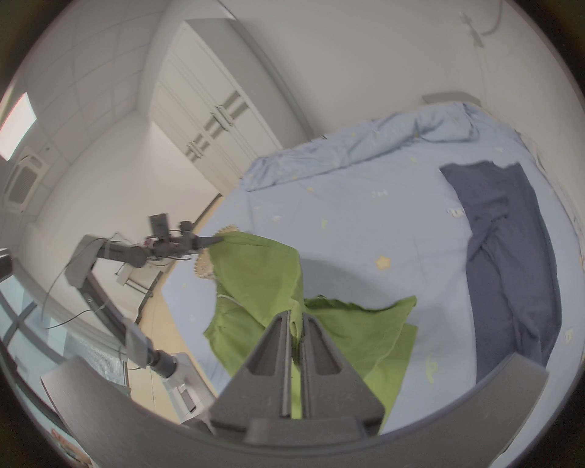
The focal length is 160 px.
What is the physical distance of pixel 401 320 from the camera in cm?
21.7

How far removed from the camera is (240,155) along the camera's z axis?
5.104 ft

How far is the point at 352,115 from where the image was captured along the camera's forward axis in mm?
1214

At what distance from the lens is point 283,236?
558mm

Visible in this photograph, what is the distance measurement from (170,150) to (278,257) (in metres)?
4.07

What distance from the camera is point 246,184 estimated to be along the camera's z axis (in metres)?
1.12

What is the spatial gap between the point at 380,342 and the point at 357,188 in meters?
0.46

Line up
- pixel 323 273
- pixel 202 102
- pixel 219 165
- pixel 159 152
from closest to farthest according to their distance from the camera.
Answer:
pixel 323 273 → pixel 202 102 → pixel 219 165 → pixel 159 152

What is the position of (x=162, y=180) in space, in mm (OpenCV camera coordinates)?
(-2908, -1196, 2801)

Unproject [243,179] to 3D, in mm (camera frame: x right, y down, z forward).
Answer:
(-399, -450, 1229)

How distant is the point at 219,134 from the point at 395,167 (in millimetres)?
1650

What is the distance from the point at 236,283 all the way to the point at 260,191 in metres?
0.74

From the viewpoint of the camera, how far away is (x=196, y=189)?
3299 mm

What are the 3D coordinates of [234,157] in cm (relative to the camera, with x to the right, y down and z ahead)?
(-64.6, -85.9, 160.5)

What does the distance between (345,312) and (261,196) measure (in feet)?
2.61

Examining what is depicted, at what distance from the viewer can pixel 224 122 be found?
1246 millimetres

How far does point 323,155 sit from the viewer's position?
716mm

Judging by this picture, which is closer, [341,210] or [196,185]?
[341,210]

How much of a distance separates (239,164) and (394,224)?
5.769ft

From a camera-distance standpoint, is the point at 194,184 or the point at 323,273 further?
the point at 194,184

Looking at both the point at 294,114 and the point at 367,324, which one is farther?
the point at 294,114

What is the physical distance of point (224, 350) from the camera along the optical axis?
340 millimetres

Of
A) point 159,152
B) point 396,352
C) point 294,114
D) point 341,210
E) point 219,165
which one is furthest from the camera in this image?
point 159,152
